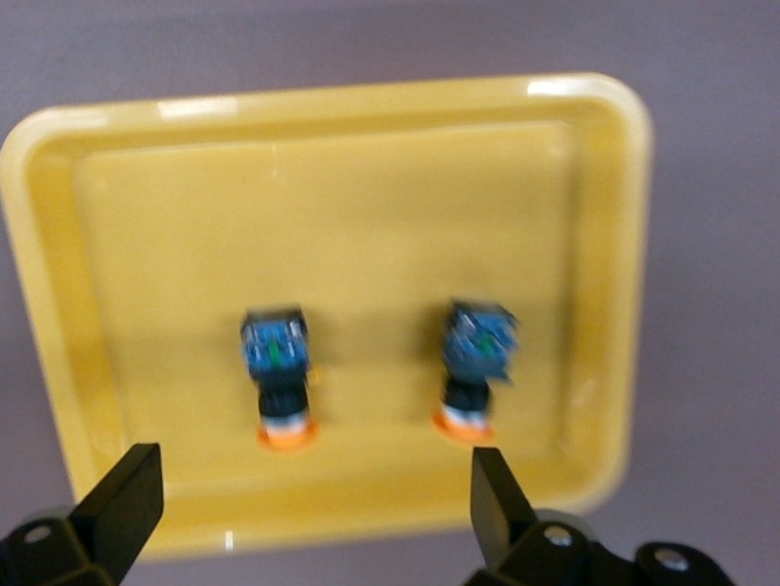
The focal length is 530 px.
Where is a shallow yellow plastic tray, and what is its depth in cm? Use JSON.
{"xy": [328, 307], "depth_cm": 32.3}
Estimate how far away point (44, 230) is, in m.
0.276
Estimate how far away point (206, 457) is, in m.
0.342
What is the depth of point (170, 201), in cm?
29.9
